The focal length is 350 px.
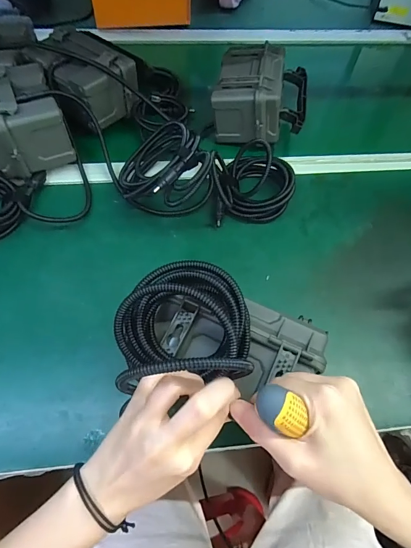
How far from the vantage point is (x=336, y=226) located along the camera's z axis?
1.762 ft

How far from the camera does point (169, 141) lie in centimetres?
55.6

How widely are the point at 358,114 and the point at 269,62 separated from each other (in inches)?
22.02

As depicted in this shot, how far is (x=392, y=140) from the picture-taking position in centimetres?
101.1

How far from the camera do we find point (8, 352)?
0.410 meters

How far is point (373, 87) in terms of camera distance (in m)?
0.973

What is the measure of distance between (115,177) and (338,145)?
2.630 ft

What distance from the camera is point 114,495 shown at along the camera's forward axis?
9.92 inches

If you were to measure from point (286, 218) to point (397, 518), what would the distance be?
15.60 inches

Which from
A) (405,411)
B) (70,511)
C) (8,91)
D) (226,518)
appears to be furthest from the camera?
(226,518)

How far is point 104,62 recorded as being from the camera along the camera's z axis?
1.830ft

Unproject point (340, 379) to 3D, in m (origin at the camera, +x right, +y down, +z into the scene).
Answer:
(0.103, 0.080, 0.268)

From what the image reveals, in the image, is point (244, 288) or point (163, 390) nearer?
point (163, 390)

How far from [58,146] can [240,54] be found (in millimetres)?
348

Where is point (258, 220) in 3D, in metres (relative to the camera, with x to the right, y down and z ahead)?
(0.079, -0.081, 0.526)

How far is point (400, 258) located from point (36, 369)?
1.690ft

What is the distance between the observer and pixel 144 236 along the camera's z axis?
514 mm

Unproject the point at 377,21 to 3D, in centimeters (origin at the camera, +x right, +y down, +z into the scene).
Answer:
(42.7, -62.6, 87.1)

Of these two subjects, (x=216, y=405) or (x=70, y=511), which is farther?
(x=70, y=511)

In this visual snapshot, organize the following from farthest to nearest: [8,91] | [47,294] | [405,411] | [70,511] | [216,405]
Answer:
[8,91] > [47,294] > [405,411] > [70,511] > [216,405]

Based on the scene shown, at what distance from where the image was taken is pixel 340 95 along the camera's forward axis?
1.021 metres

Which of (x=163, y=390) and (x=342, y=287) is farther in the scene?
(x=342, y=287)

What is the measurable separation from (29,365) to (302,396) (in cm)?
31.5
